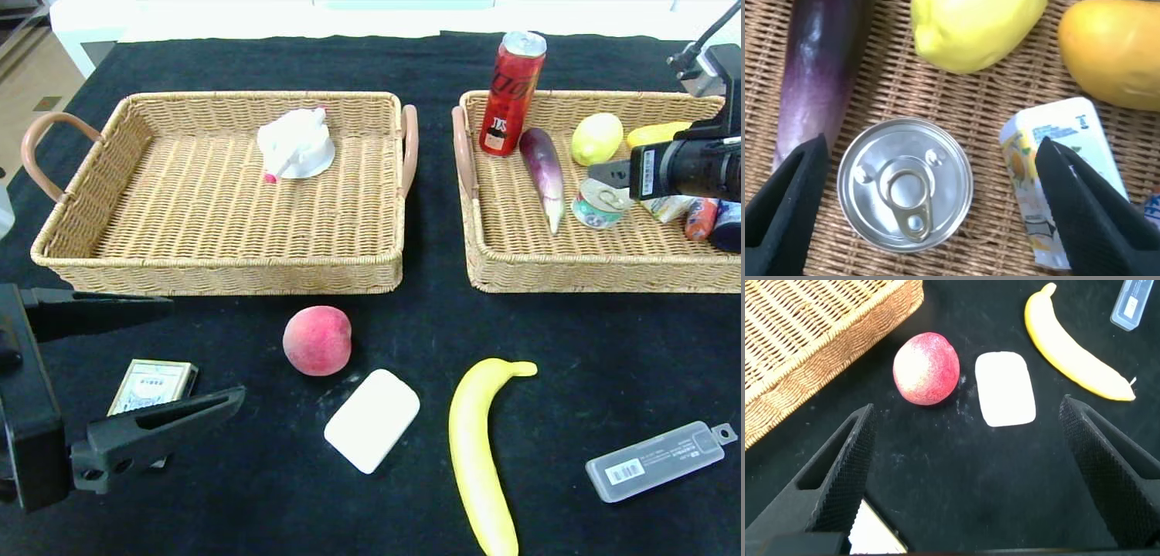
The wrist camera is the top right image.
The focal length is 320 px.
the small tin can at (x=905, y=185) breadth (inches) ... 2.5
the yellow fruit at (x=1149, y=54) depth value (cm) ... 16.0
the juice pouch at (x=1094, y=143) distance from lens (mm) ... 152
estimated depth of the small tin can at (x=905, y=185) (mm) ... 151
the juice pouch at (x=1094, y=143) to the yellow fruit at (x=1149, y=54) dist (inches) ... 2.3
